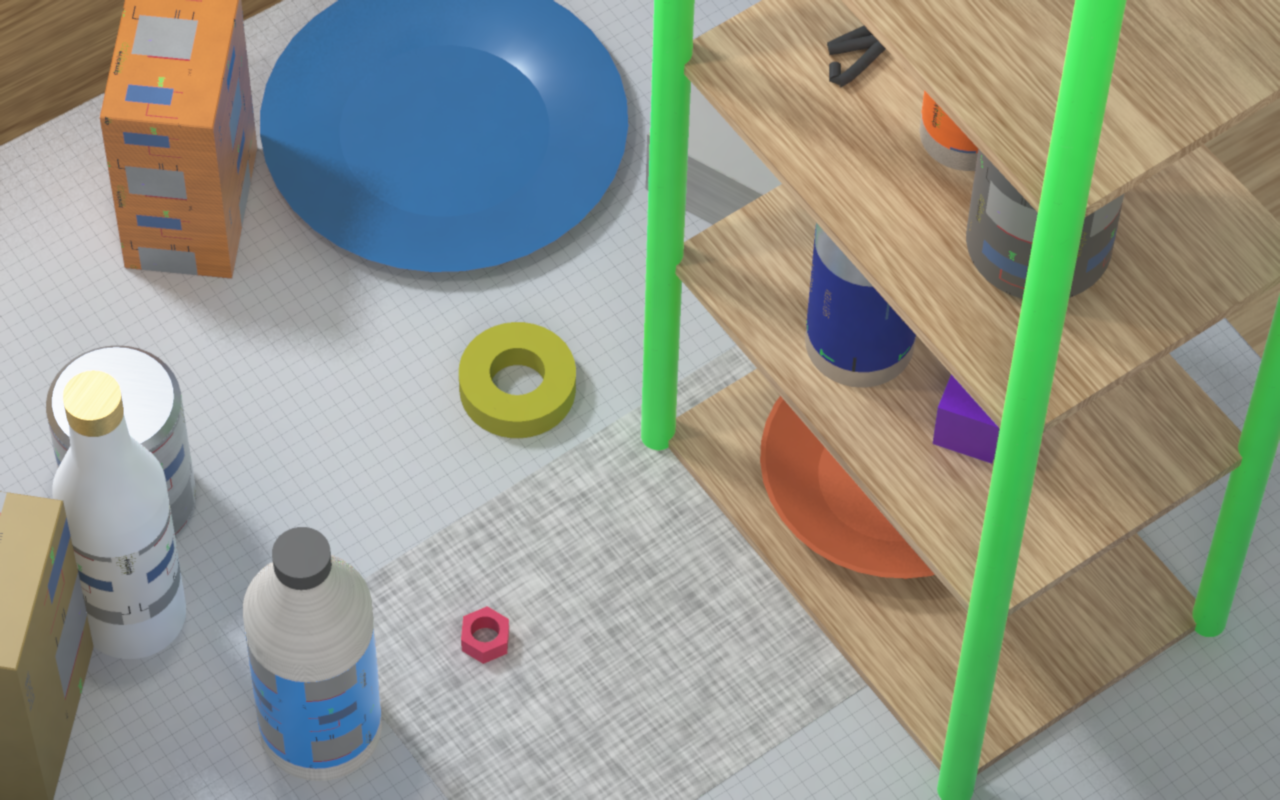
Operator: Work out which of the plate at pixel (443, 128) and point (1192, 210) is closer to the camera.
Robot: Point (1192, 210).
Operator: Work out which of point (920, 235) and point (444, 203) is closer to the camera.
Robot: Point (920, 235).
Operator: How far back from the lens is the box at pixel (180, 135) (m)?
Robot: 2.27 metres.
